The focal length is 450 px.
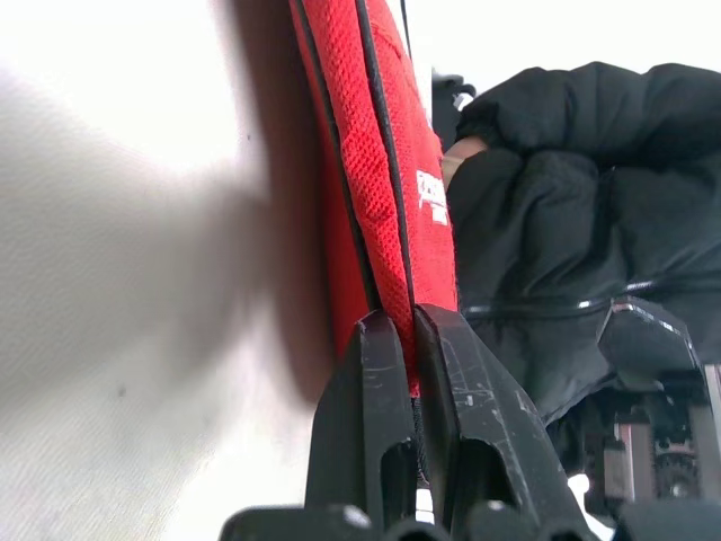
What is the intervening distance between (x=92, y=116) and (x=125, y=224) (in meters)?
0.021

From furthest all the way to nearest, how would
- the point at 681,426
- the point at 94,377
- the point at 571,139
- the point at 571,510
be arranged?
the point at 571,139
the point at 681,426
the point at 94,377
the point at 571,510

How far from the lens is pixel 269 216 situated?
144 millimetres

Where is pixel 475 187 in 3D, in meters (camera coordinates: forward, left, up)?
(0.572, -0.151, 0.112)

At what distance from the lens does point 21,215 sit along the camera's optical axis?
6.9cm

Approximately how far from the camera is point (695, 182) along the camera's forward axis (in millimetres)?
491

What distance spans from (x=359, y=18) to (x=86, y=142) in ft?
0.187

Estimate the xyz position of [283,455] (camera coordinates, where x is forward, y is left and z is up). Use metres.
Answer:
(0.161, 0.028, -0.067)

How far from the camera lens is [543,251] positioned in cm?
52.2

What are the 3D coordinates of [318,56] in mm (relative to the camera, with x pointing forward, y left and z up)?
(91, 8, 45)

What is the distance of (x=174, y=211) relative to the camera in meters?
0.101

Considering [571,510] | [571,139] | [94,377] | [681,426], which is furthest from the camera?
[571,139]

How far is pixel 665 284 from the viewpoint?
0.493m

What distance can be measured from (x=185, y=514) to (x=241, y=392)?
3.4 cm

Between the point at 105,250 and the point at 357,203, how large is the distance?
5.0cm

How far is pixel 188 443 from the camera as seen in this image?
0.110m

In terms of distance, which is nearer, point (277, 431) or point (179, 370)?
point (179, 370)

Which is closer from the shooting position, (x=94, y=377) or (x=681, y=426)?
(x=94, y=377)

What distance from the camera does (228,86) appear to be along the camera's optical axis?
4.68 inches

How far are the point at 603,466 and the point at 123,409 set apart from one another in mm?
163

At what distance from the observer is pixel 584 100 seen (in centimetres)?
58.3

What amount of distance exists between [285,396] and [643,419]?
13.1cm
